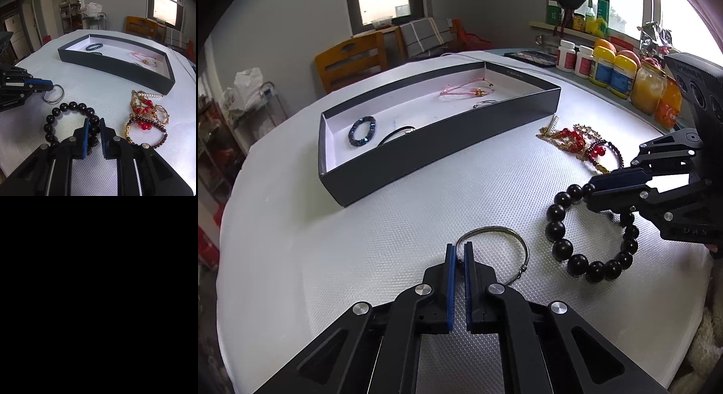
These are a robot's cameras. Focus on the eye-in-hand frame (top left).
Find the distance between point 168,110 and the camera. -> Depth: 5.5 in.
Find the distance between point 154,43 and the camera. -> Depth: 15.7 in.
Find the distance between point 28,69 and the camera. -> Depth: 9.6 in.
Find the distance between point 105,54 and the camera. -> Depth: 10.1 in.
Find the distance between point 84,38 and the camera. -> Depth: 11.4 in.
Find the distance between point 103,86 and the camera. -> Depth: 7.0 in.
